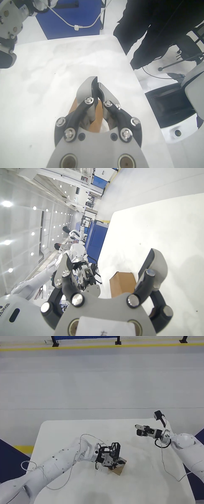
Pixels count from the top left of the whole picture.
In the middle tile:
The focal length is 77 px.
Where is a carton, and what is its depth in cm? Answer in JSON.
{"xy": [122, 282], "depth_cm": 28.6}
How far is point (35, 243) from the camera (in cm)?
440.0
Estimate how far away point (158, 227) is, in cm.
27.0
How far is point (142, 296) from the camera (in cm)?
6.2
